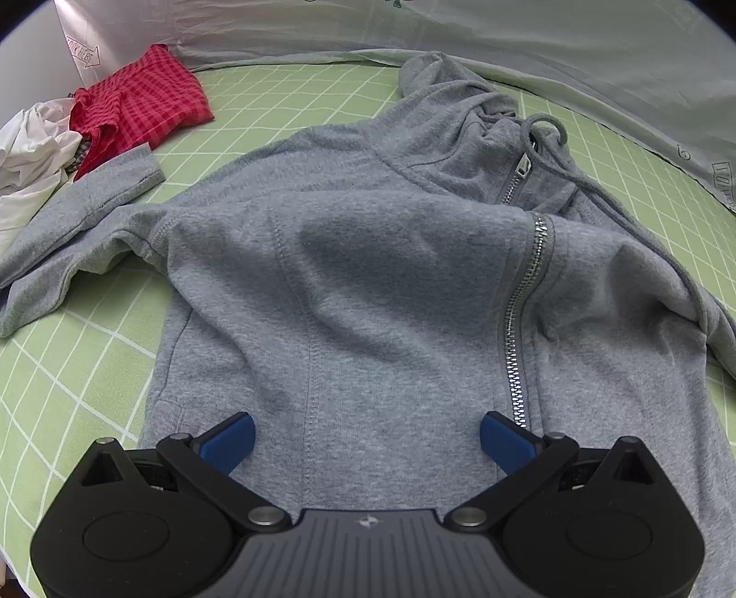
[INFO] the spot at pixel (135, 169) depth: 23.7 cm.
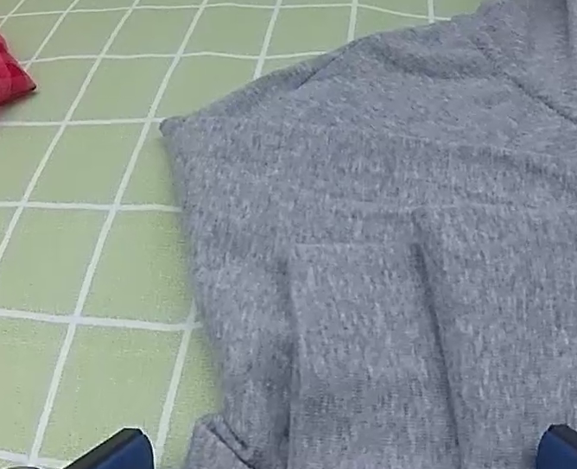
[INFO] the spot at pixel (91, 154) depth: 24.3 cm.
